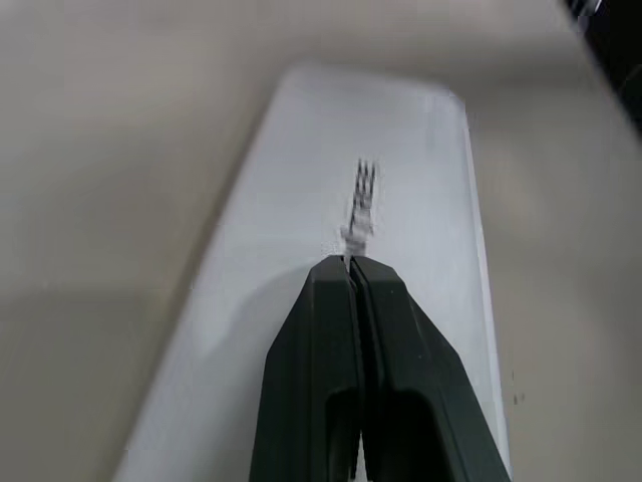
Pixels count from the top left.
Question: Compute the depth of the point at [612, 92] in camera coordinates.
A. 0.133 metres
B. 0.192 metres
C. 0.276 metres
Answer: C. 0.276 metres

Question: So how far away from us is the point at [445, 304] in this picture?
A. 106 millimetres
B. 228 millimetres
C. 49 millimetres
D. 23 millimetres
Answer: A. 106 millimetres

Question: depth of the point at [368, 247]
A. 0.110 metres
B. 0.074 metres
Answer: A. 0.110 metres

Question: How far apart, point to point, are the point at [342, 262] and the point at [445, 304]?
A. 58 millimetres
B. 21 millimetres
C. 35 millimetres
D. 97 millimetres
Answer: C. 35 millimetres

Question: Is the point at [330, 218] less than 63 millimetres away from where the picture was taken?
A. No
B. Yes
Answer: A. No

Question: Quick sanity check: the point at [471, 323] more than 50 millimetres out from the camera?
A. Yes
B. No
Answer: A. Yes

